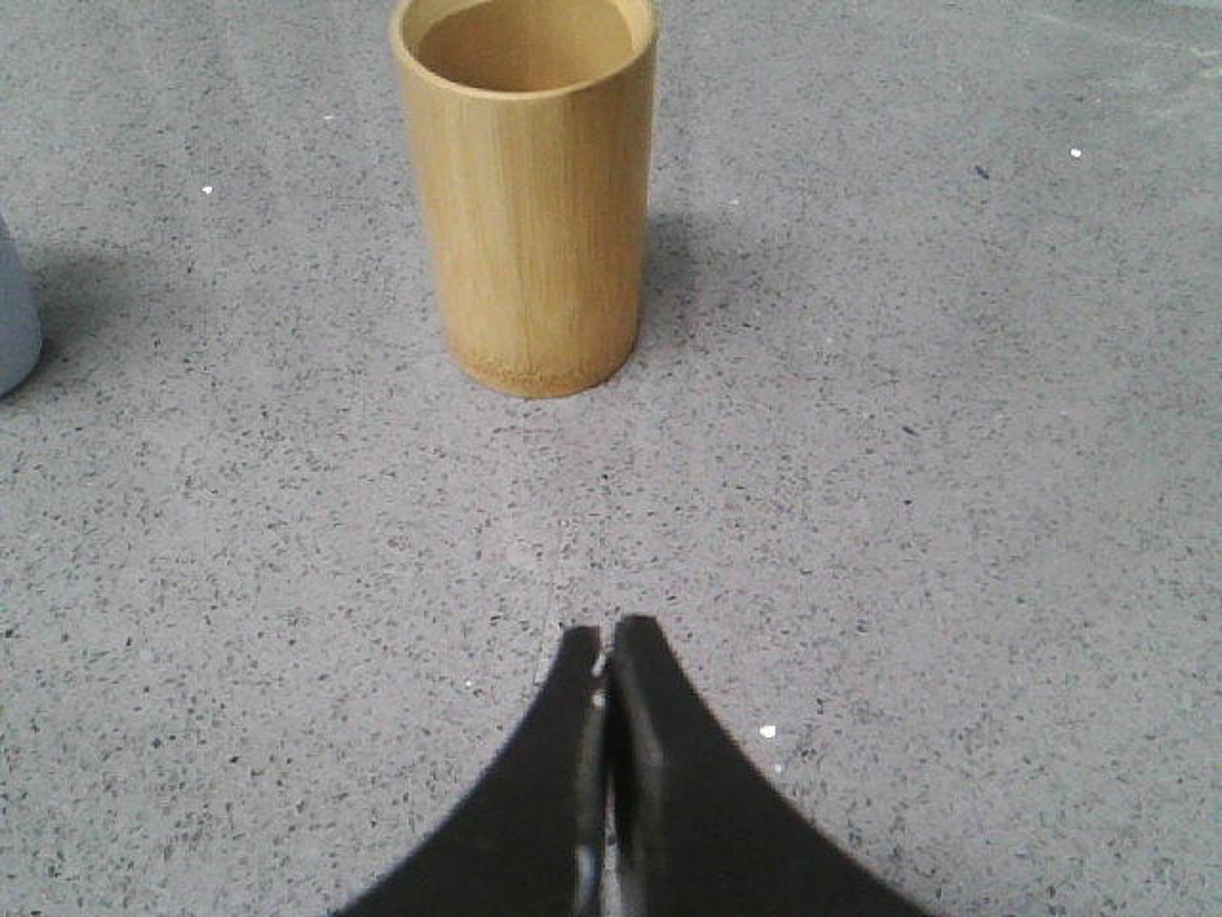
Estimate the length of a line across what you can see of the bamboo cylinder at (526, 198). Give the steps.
Real size ≈ 7.6 cm
Endpoints: (421, 198), (646, 198)
Apparent size = 646 - 421 = 225 px
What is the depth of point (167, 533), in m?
0.318
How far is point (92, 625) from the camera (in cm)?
29.7
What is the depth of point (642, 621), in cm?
11.3
